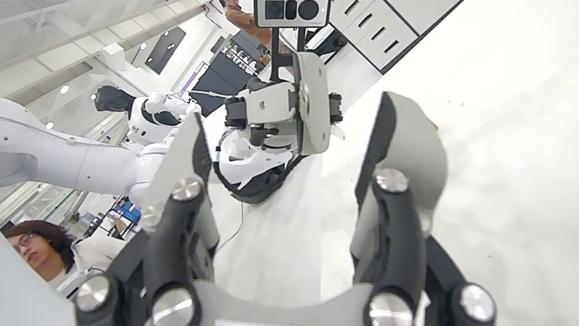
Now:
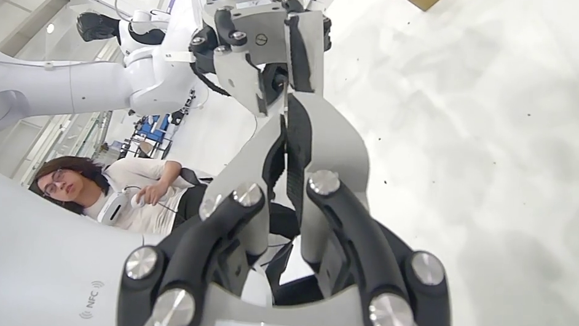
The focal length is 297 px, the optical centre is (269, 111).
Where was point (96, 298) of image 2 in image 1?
out of view
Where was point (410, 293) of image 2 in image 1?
on the gripper
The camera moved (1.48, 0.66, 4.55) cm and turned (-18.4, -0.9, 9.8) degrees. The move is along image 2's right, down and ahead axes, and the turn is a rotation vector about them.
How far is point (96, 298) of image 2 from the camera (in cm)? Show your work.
Match in image 1: out of view, so can't triangulate
Depth ≈ 31.1 cm
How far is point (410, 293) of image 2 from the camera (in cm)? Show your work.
Match in image 1: it moves with the camera, so can't triangulate
Depth ≈ 6.4 cm
